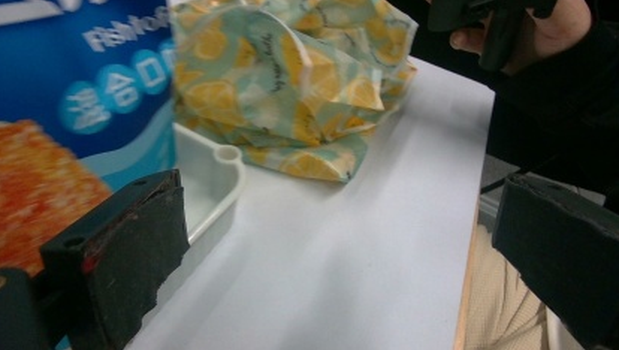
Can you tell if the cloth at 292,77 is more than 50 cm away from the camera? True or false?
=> False
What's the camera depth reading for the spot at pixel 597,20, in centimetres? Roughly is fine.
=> 24 cm or so.
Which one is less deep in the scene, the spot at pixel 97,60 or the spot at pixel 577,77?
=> It's the spot at pixel 97,60.
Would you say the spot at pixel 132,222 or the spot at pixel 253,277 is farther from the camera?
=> The spot at pixel 253,277 is farther.
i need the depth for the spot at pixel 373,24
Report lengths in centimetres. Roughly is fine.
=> I'd say 36 cm.
